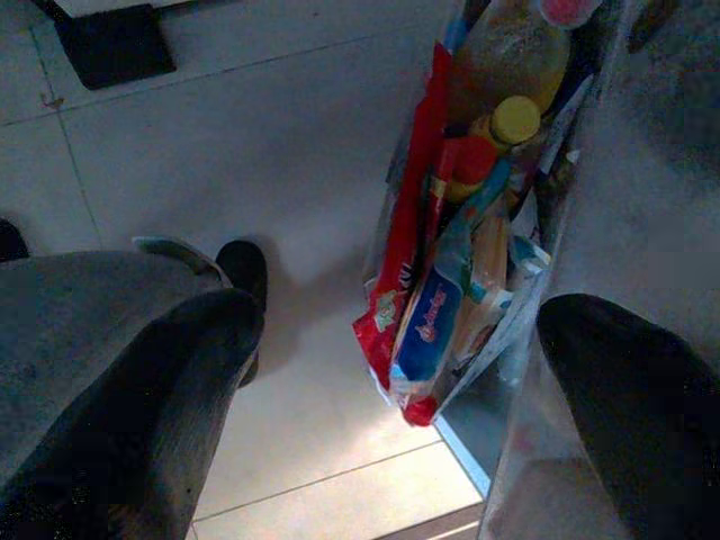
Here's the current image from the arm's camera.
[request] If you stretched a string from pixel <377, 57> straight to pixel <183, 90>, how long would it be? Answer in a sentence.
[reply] The Euclidean distance from pixel <377, 57> to pixel <183, 90> measures 0.247 m.
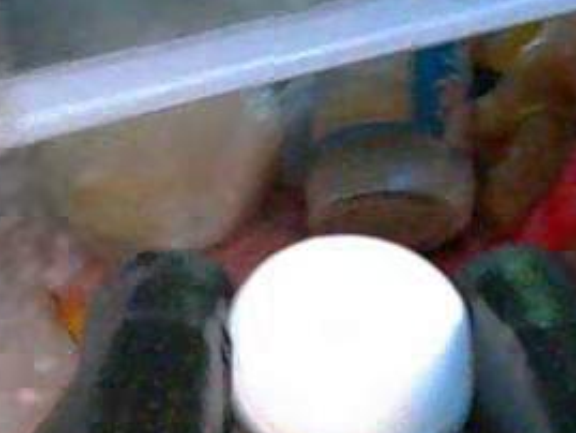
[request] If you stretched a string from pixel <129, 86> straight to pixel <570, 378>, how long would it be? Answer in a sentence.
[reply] The Euclidean distance from pixel <129, 86> to pixel <570, 378> measures 0.211 m.
